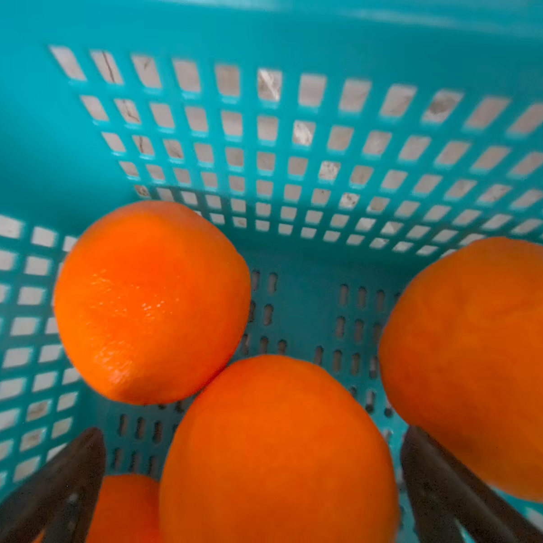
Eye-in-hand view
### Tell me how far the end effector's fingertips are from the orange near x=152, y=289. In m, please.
about 0.055m

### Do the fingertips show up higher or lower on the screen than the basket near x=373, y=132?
lower

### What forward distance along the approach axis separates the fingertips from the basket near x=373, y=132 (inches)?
about 1.2in

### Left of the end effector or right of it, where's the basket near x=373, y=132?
right

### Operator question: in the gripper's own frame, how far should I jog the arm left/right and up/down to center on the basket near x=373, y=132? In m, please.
right by 0.033m and up by 0.082m

